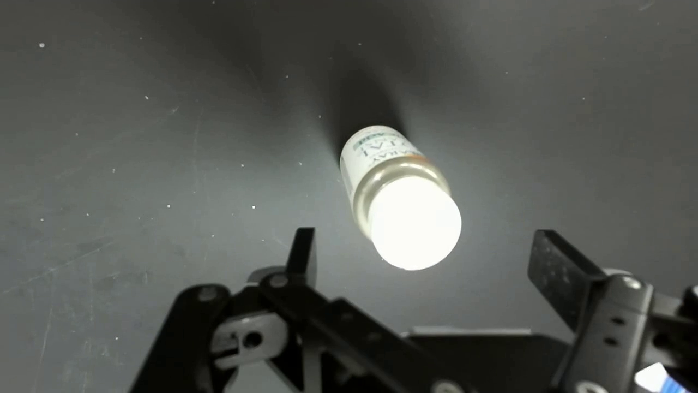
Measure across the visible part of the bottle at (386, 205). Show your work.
Actual size ≈ 4.7 cm
Edges: (359, 227), (436, 167)
Apparent size = √((436 − 359)² + (227 − 167)²) = 98 px
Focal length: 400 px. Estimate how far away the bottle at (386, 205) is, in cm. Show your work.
Depth = focal length × actual size / apparent size = 400 × 4.7 / 98 = 19.2 cm
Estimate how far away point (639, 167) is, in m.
0.309
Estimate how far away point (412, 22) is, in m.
0.249
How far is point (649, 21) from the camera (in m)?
0.268
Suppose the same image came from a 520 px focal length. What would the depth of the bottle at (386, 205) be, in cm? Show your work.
Depth = focal length × actual size / apparent size = 520 × 4.7 / 98 = 24.9 cm
